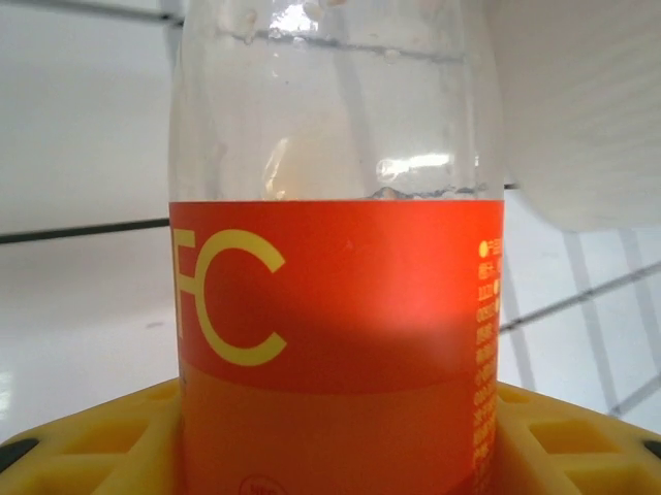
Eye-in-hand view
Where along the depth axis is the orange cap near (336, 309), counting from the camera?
5.5cm from the camera.
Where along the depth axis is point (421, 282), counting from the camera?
5.6cm from the camera.
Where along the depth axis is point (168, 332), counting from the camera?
17.6cm from the camera.
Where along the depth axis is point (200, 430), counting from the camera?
6.4cm from the camera.
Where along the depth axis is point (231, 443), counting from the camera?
6.0cm from the camera.
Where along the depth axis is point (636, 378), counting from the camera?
36.5cm from the camera.
